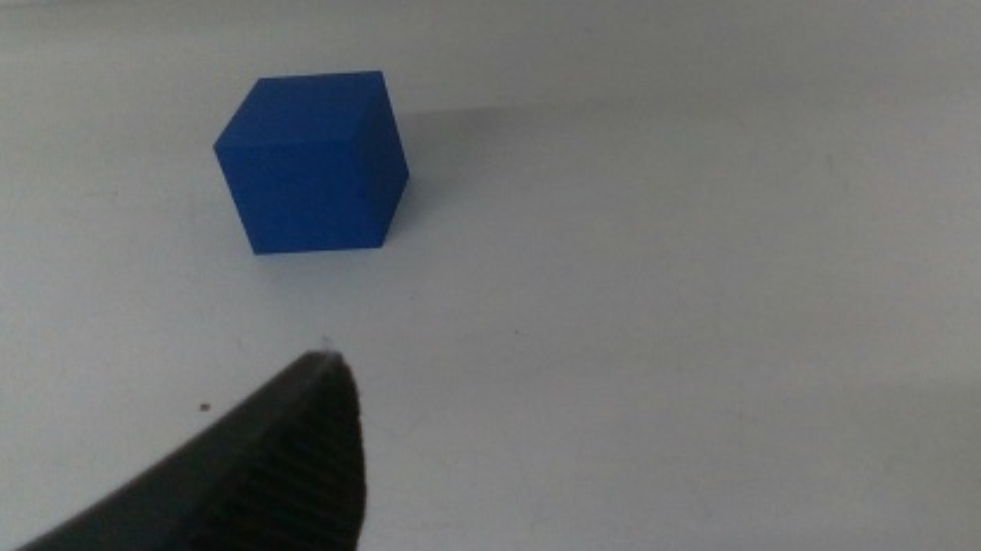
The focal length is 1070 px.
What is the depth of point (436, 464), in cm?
32.1
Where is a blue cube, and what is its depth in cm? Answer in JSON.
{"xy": [306, 147], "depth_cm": 39.0}
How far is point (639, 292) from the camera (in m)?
0.38
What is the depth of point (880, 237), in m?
0.39
